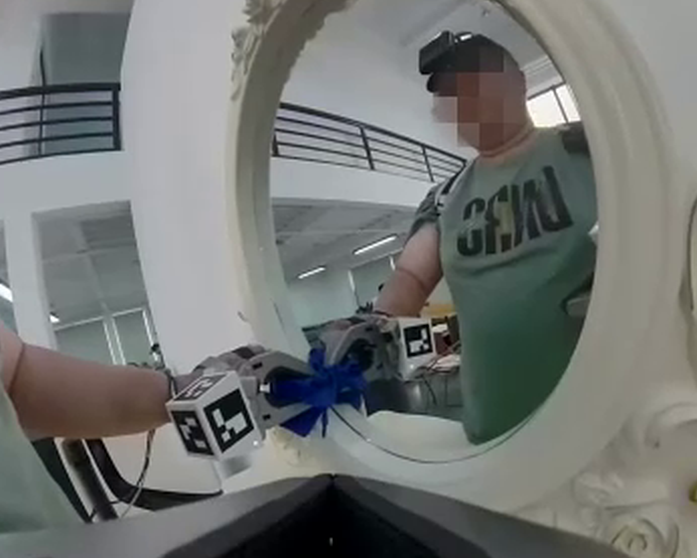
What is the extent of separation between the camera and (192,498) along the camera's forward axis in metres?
0.619

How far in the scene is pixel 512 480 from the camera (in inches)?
7.66

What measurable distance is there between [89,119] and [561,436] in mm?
3640

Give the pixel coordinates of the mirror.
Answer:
[458,214]

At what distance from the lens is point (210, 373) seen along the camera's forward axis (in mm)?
303

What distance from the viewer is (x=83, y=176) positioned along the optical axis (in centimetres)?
199.3

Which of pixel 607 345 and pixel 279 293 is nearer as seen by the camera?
pixel 607 345

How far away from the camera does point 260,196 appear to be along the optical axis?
50.7cm

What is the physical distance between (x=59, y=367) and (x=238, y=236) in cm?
32.9

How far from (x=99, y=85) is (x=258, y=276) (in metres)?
3.422

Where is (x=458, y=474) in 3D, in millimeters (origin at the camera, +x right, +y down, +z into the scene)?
(108, 183, 244)

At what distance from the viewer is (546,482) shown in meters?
0.174

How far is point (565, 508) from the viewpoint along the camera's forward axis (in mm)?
168

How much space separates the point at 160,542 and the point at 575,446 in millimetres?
236

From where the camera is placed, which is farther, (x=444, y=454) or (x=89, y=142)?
(x=89, y=142)

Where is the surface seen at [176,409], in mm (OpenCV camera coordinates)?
(-170, 125, 253)

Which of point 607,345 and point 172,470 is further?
point 172,470

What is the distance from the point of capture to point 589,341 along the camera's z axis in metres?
0.156
